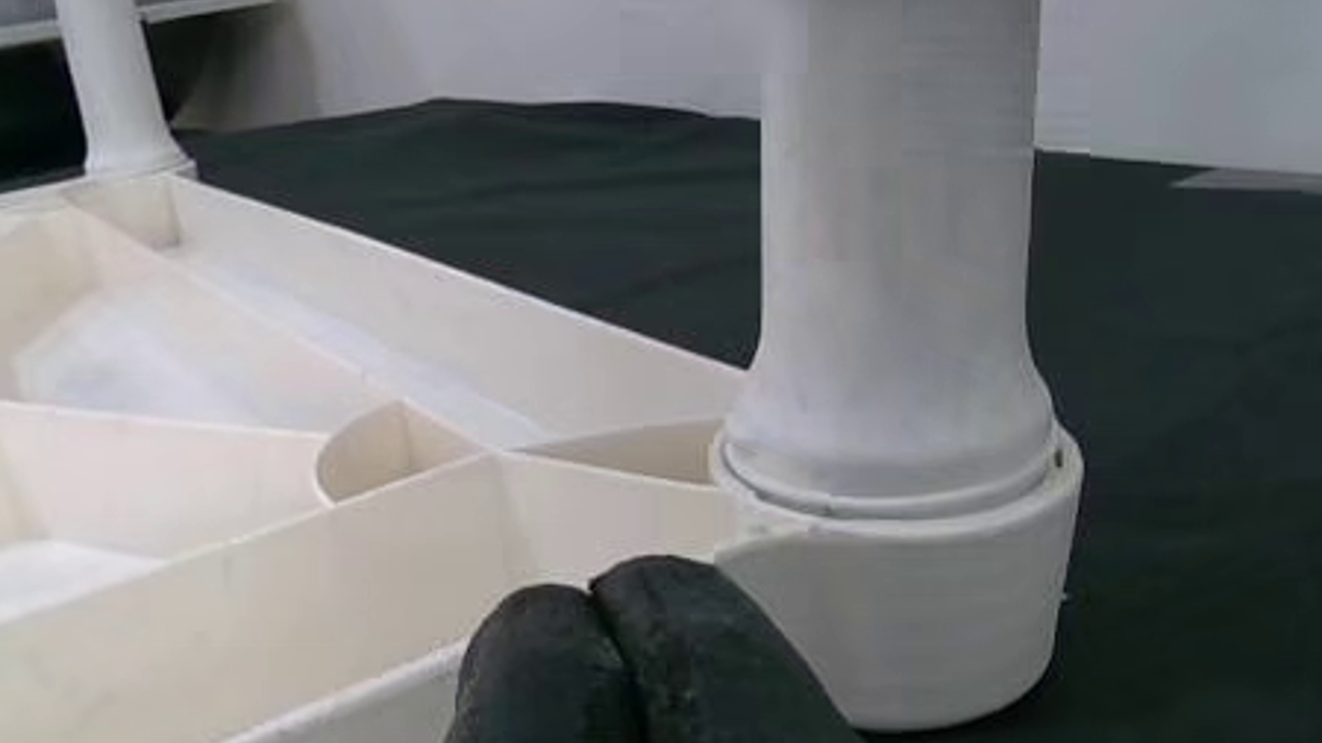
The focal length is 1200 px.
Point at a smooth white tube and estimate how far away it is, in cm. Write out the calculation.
Position in the image: (894, 400)
Opposite edges: (765, 211), (1030, 205)
Size in pixels = √((1030 - 765)² + (211 - 205)²) = 265 px
Real size ≈ 3.7 cm
Depth = focal length · real size / size in pixels = 1200 · 3.7 / 265 = 16.8 cm
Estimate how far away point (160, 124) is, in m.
0.582
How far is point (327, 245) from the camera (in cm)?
36.1
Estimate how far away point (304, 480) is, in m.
0.234
